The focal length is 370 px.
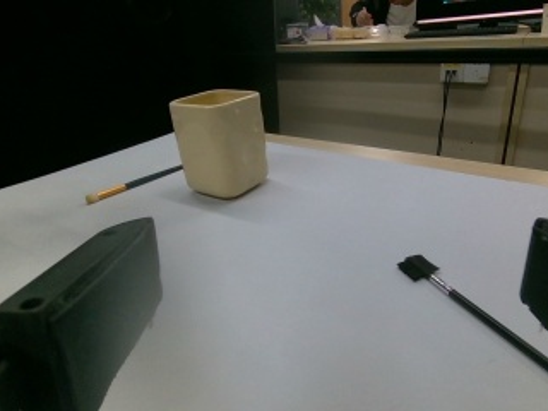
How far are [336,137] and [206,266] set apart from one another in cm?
152.0

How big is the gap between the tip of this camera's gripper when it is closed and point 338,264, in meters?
0.200

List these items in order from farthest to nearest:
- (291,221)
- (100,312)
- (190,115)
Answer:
1. (190,115)
2. (291,221)
3. (100,312)

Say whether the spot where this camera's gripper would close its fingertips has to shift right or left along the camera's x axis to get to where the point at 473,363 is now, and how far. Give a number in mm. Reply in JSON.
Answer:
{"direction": "right", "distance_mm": 95}

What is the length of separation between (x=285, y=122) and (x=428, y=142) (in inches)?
28.73

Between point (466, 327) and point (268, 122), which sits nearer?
point (466, 327)

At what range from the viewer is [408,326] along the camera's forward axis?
9.21 inches

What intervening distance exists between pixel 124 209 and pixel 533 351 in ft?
1.362

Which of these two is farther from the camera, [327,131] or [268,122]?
[327,131]

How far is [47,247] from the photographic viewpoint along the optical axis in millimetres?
386

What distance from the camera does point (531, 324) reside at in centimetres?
22.0

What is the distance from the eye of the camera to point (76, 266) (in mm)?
67

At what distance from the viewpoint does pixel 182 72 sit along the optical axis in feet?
3.552

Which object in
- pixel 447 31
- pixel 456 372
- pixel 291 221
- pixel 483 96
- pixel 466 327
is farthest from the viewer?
pixel 447 31

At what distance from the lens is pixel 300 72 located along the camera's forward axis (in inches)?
68.17

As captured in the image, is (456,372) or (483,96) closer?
(456,372)

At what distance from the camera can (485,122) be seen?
1.339 metres

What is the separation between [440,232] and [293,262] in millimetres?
137

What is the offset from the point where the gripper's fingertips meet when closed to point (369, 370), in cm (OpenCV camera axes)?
(3.6, 8.9, 9.8)

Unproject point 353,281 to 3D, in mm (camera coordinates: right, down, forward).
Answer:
(61, 58, 281)

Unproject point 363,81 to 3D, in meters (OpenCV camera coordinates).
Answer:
(0.387, -0.532, 1.560)

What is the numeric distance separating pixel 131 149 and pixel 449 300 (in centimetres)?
58.9

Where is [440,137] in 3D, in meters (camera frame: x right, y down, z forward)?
(0.680, -0.276, 1.458)

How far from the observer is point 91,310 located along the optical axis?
64mm

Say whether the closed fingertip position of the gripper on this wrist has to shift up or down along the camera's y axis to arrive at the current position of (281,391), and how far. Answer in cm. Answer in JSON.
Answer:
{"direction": "down", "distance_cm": 9.7}

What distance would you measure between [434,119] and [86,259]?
1.574m

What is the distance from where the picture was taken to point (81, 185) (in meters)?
0.537
